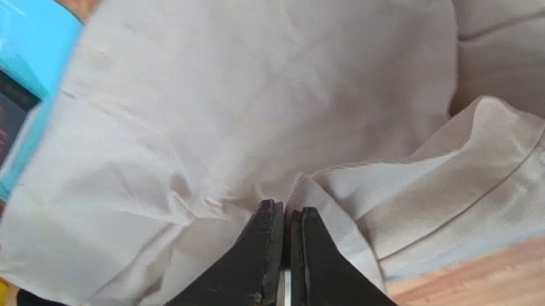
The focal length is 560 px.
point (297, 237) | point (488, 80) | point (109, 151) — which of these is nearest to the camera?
point (297, 237)

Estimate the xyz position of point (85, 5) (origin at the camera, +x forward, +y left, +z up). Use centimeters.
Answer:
(33.1, 10.9, 8.6)

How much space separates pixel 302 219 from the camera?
12.7 centimetres

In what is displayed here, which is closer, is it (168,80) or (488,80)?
(488,80)

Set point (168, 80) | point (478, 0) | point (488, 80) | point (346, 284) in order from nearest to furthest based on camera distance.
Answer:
point (346, 284)
point (478, 0)
point (488, 80)
point (168, 80)

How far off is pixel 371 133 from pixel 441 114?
0.043 m

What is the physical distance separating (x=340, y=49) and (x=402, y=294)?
0.216 m

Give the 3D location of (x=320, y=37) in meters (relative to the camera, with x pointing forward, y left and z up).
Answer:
(0.280, -0.024, 0.058)

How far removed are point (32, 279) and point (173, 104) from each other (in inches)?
14.73

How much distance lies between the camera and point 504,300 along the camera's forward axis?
373 mm

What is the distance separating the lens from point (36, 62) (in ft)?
1.258

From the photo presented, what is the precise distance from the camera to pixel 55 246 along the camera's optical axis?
570mm

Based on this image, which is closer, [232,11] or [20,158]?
[232,11]

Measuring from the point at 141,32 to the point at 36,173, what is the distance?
21.5 centimetres

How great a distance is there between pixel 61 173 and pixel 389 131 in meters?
0.288

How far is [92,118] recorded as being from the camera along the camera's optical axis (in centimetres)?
39.0

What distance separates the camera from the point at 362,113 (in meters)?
0.299

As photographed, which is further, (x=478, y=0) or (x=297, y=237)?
(x=478, y=0)

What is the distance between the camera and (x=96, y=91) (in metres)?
0.369

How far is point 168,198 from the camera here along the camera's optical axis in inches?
16.43

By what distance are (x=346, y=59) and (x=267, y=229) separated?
180 millimetres

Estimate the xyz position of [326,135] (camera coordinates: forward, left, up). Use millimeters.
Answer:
(317, -31, 10)

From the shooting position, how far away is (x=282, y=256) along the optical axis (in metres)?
0.108
